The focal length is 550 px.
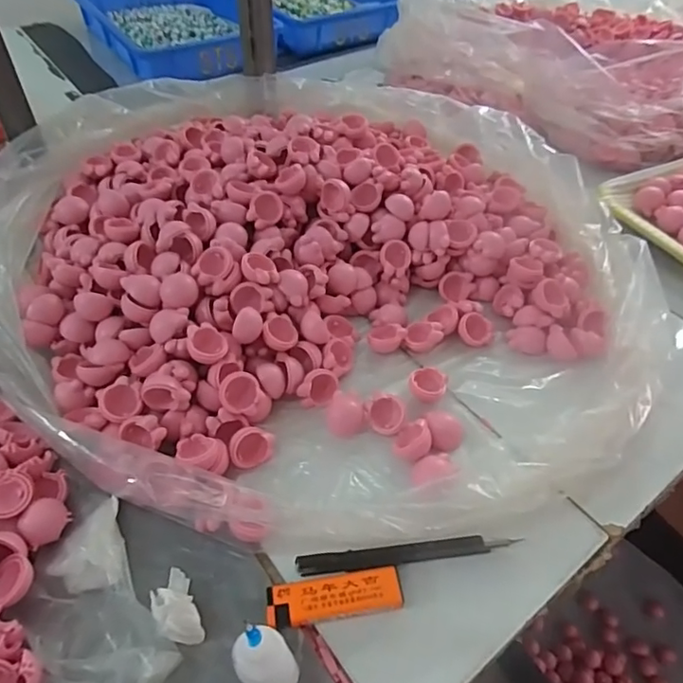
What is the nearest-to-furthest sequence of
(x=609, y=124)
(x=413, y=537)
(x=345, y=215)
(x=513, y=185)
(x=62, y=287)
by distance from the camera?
(x=413, y=537)
(x=62, y=287)
(x=345, y=215)
(x=513, y=185)
(x=609, y=124)

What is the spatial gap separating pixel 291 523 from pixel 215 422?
0.091 metres

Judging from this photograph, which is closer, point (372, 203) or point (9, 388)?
point (9, 388)

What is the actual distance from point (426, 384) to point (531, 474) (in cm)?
10.1

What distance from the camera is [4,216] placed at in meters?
0.461

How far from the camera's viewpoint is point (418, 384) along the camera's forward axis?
431 mm

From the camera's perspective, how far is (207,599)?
1.110 ft

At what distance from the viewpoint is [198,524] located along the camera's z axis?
356mm

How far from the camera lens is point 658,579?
42.60 inches

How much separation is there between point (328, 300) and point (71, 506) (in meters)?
0.246

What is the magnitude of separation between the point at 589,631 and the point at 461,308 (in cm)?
83.4

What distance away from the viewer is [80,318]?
1.384 feet

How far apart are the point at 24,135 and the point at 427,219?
39.5 cm

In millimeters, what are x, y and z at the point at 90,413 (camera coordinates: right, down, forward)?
(-178, 51, 384)

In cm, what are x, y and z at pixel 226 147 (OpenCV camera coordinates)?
(-11.2, -19.0, 52.3)

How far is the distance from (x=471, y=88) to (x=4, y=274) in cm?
60.4

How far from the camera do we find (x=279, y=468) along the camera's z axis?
403 millimetres

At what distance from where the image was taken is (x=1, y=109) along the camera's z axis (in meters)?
0.504

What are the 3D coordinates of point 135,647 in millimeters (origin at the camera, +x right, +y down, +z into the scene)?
(-116, 172, 310)

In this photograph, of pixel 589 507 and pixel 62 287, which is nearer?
pixel 589 507

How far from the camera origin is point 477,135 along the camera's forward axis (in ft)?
1.988

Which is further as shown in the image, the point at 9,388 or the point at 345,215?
the point at 345,215

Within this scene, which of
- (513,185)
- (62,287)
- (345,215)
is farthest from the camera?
(513,185)
